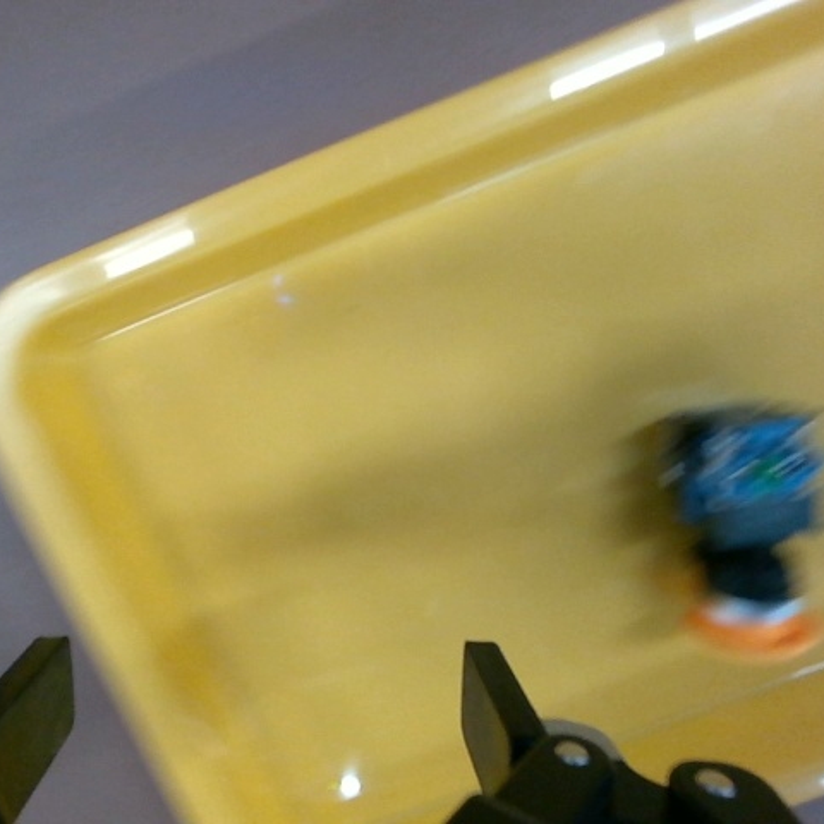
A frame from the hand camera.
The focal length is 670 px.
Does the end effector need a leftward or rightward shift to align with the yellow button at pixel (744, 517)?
Hmm, right.
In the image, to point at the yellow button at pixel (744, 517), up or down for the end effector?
Go up.
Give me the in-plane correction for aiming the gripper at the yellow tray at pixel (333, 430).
Needs 0.017 m to the right and 0.046 m up to point at the yellow tray at pixel (333, 430).
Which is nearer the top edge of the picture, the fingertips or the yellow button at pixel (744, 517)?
The yellow button at pixel (744, 517) is nearer the top of the picture than the fingertips.
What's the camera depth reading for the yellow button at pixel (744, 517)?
0.213 m.
